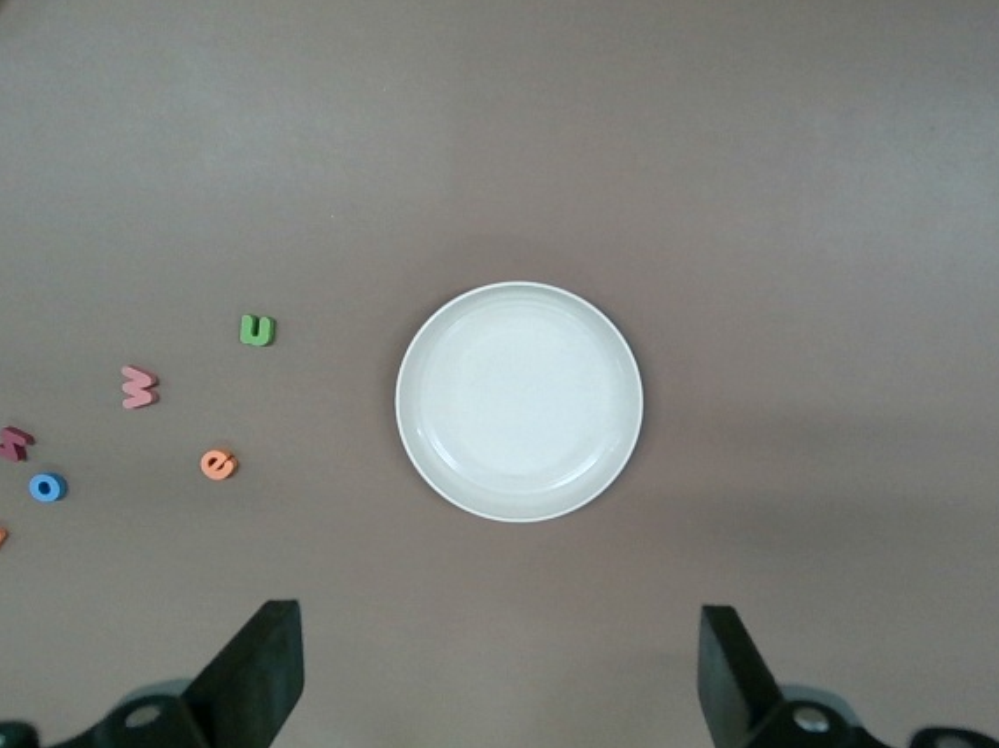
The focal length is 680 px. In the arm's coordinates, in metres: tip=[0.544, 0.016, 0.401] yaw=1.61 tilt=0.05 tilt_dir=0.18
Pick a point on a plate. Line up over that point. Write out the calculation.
Plate: pixel (517, 393)
Spot straight below the gripper: (529, 368)
Offset right in the picture ~ -0.011 m
Offset up in the picture ~ -0.021 m
Picture right, in the arm's axes = (cos(yaw), sin(yaw)) = (cos(1.61), sin(1.61)) = (-0.039, 0.999)
Picture up, in the arm's axes = (-sin(yaw), cos(yaw)) = (-0.999, -0.039)
Move = offset right * picture right + offset up * picture up = -0.011 * (-0.039, 0.999) + (-0.021) * (-0.999, -0.039) = (0.021, -0.010) m
Target = tip + move = (0.544, 0.016) + (0.021, -0.010) = (0.565, 0.006) m
Length of the move = sqrt(0.021**2 + (-0.010)**2) = 0.023 m
Lined up already (within 0.02 m)? 0.023 >= 0.02, so no
